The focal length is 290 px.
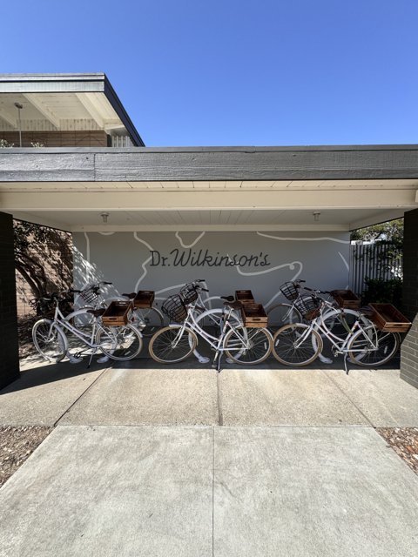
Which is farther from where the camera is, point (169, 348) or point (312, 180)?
point (169, 348)

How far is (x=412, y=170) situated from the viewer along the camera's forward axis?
2.83 m

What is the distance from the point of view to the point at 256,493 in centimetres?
199

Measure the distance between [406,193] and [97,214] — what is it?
15.1 ft

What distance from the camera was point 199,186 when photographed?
3250 millimetres

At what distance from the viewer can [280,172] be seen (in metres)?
2.84

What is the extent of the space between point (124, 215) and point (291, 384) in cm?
373

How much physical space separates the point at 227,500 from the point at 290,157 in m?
2.91

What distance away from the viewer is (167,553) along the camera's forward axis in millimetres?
1592

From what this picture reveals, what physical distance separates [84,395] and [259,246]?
4.60 metres

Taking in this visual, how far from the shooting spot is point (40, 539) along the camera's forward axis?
169 cm

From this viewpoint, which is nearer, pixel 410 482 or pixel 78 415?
pixel 410 482

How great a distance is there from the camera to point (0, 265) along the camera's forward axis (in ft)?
11.4

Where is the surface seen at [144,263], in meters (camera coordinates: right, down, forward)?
(-1.48, -0.35, 6.59)

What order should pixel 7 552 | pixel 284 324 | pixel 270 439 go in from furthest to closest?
pixel 284 324, pixel 270 439, pixel 7 552

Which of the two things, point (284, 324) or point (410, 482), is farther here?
point (284, 324)

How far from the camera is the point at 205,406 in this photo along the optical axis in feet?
10.2

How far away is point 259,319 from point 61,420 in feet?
8.39

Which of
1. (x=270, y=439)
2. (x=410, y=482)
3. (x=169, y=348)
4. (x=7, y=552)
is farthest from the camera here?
(x=169, y=348)

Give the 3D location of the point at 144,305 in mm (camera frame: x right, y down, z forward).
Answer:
(-1174, 503, 5281)

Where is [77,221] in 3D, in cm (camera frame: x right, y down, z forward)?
(-271, -118, 595)

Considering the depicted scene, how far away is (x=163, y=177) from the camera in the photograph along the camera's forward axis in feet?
9.41

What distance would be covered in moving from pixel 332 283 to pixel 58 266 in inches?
264
